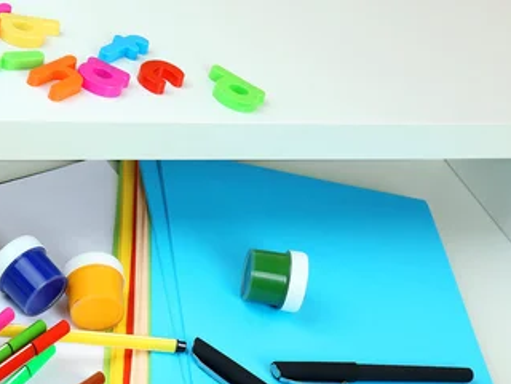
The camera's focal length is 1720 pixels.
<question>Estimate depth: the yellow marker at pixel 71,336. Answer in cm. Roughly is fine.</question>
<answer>approx. 108cm</answer>
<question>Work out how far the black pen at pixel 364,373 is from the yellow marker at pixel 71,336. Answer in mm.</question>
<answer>approx. 188mm</answer>
